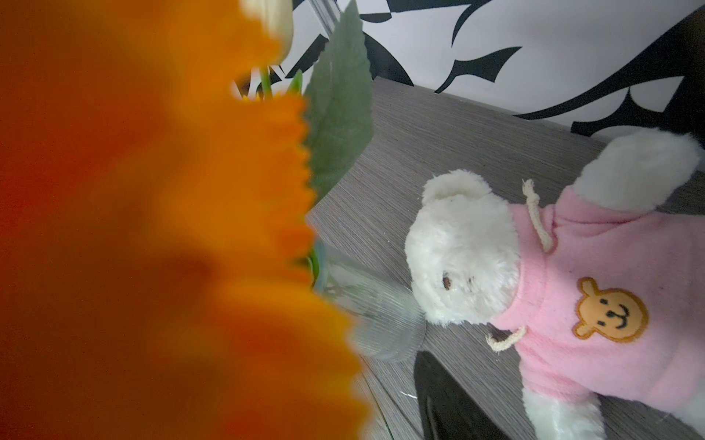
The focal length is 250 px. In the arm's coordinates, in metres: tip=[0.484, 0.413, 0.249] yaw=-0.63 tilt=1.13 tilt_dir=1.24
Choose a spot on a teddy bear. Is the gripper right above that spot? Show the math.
Teddy bear: pixel (584, 274)
Spot straight below the gripper: (454, 383)
Error right in the image ~ 0.112 m
Error up in the image ~ 0.055 m
Image right, in the arm's axes = (cos(yaw), sin(yaw)) = (cos(-0.63), sin(-0.63)) = (0.808, -0.589)
Image up, in the arm's axes = (-sin(yaw), cos(yaw)) = (0.589, 0.808)
Move = error right * image right + error up * image up = 0.112 * (0.808, -0.589) + 0.055 * (0.589, 0.808) = (0.123, -0.022) m
Target = tip + move = (0.484, 0.413) + (0.123, -0.022) = (0.607, 0.391) m
Distance to move = sqrt(0.123**2 + (-0.022)**2) = 0.125 m
Lined up (within 0.02 m)? 0.125 >= 0.02, so no
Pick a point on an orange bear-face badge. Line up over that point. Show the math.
Orange bear-face badge: pixel (613, 314)
Spot straight below the gripper: (454, 383)
Error right in the image ~ 0.118 m
Error up in the image ~ 0.032 m
Image right, in the arm's axes = (cos(yaw), sin(yaw)) = (cos(-0.63), sin(-0.63)) = (0.808, -0.589)
Image up, in the arm's axes = (-sin(yaw), cos(yaw)) = (0.589, 0.808)
Move = error right * image right + error up * image up = 0.118 * (0.808, -0.589) + 0.032 * (0.589, 0.808) = (0.114, -0.044) m
Target = tip + move = (0.484, 0.413) + (0.114, -0.044) = (0.598, 0.369) m
Distance to move = sqrt(0.114**2 + (-0.044)**2) = 0.122 m
Lined up before the move (within 0.02 m)? 0.122 >= 0.02, so no
